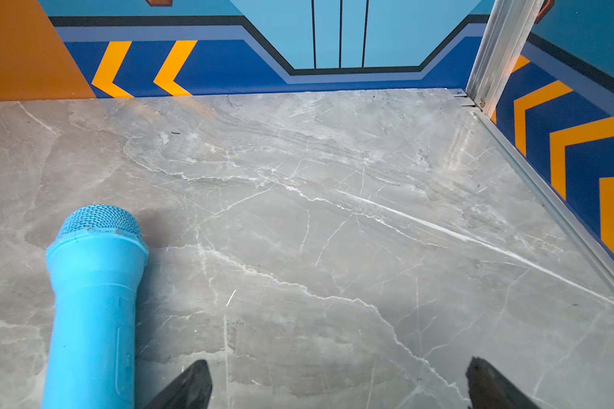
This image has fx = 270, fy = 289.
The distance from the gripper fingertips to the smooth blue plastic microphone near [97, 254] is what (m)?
0.155

